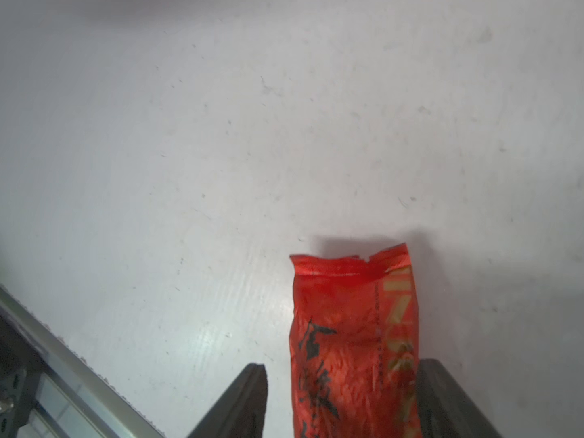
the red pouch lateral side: Right
